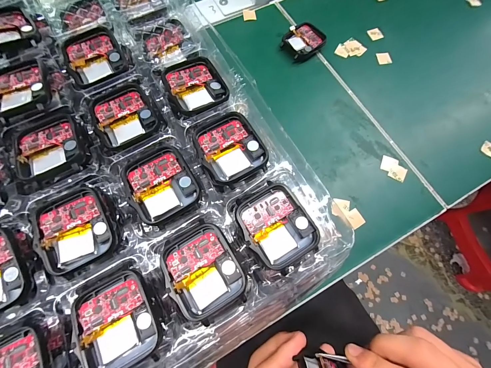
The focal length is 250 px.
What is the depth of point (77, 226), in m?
0.139
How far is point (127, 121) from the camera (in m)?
0.161
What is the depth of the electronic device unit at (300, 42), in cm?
27.8
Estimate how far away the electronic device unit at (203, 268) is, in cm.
13.5
